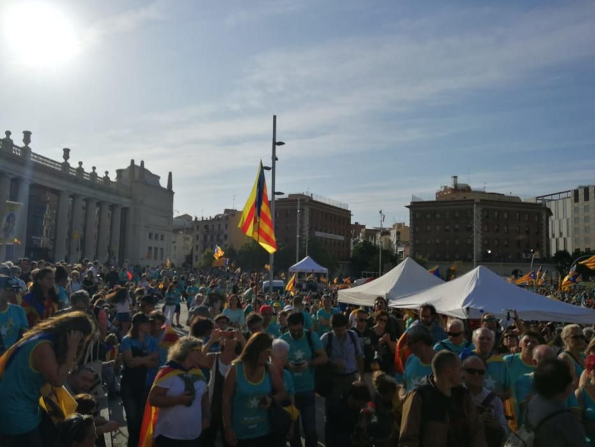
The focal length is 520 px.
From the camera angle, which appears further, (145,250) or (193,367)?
(145,250)

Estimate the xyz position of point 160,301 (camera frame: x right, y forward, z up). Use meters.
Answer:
(-7.35, 27.70, -4.16)

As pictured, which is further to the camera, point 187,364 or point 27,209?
point 27,209

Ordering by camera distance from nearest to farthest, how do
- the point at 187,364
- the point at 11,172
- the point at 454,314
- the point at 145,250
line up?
the point at 187,364 < the point at 454,314 < the point at 11,172 < the point at 145,250

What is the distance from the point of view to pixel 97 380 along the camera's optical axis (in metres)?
5.25

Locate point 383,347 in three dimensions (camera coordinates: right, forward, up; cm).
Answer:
(128, 765, -183)

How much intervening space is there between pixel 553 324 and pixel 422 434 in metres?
12.6

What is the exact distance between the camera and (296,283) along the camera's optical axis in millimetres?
38500

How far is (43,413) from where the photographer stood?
393cm

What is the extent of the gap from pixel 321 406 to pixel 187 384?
17.7ft

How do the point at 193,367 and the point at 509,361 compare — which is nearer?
the point at 193,367

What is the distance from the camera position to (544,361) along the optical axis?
372 cm

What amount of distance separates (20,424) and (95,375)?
149 cm

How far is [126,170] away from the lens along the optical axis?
3132 inches

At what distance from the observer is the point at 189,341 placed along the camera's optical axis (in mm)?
4578

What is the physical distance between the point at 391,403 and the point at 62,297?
5.43 metres

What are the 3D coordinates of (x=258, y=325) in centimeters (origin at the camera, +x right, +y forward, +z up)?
(-52, 695, -138)

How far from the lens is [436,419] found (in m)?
3.47

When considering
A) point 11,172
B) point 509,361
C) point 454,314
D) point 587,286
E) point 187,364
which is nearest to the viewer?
point 187,364

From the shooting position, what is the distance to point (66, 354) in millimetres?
3803

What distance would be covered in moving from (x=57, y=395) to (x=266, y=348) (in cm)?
177

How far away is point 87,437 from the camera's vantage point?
11.5 feet

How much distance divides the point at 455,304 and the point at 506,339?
408cm
